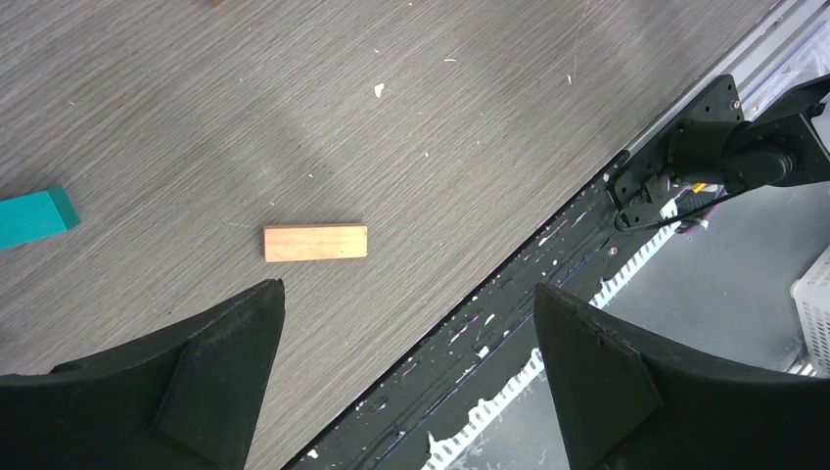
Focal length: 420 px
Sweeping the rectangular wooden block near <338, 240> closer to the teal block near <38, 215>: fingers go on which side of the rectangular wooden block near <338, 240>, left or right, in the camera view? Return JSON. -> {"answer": "right"}
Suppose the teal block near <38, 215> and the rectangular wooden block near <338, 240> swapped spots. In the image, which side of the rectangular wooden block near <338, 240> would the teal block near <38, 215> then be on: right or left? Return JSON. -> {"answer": "right"}
